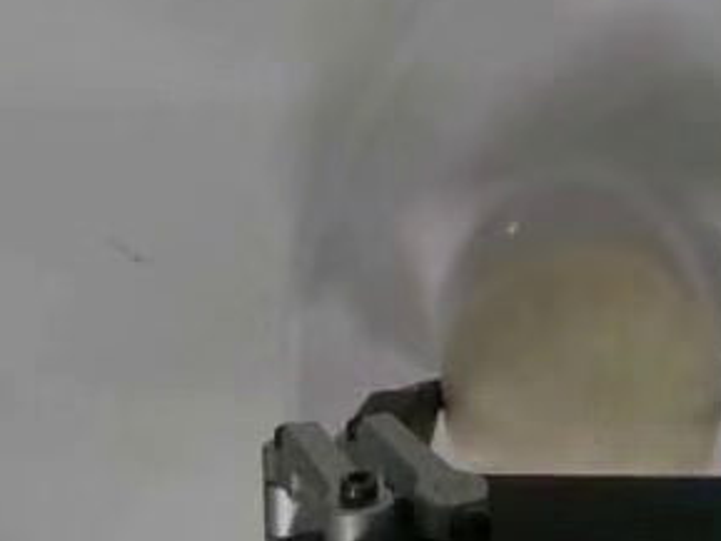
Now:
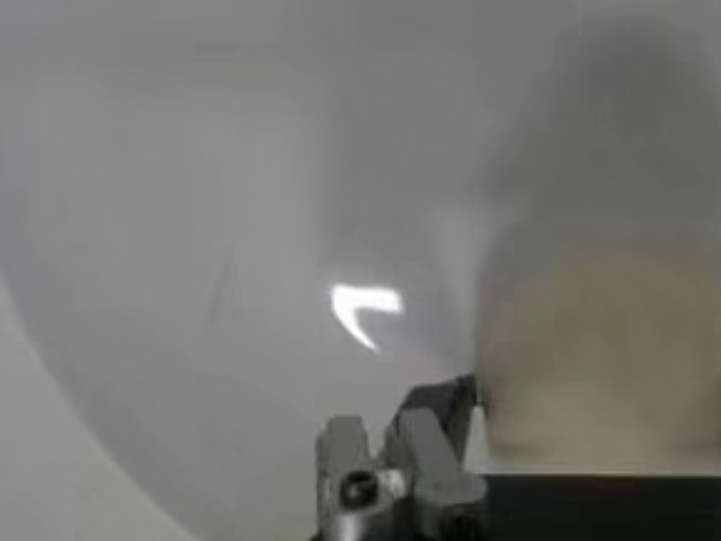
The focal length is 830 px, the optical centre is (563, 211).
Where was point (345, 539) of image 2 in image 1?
on the gripper
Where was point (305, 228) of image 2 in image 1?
hidden
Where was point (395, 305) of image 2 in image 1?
out of view
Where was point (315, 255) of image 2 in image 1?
hidden
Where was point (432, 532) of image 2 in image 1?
on the gripper
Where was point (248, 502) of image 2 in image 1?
out of view
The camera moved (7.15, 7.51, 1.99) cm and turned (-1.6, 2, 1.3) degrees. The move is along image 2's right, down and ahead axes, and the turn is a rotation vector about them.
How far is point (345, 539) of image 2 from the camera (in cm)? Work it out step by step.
Same point in image 1: it moves with the camera, so can't triangulate
Estimated depth ~ 14.2 cm
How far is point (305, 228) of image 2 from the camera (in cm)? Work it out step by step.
Same point in image 1: hidden, so can't triangulate
Estimated depth ~ 23.7 cm
